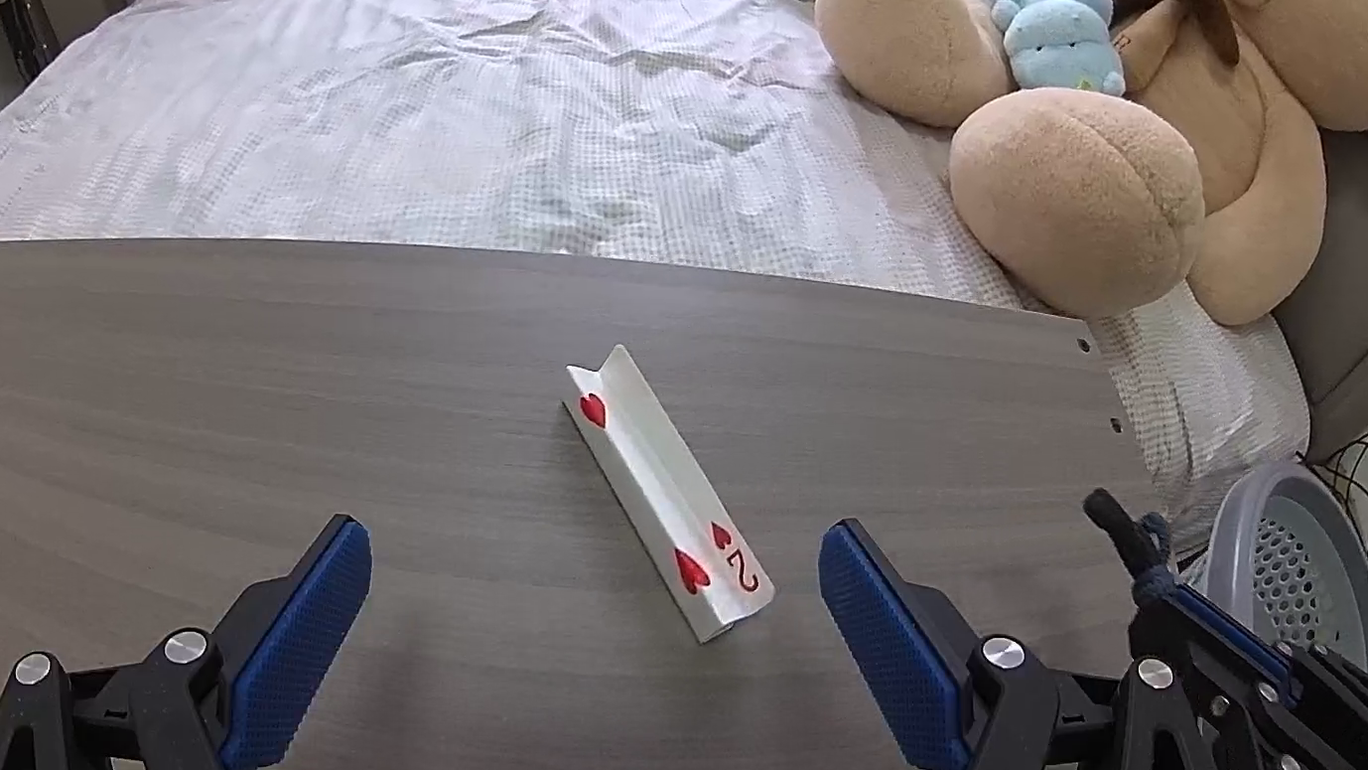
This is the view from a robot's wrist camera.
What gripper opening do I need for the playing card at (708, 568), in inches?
Just about 0.9 in.
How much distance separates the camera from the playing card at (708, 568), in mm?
Roughly 143 mm.
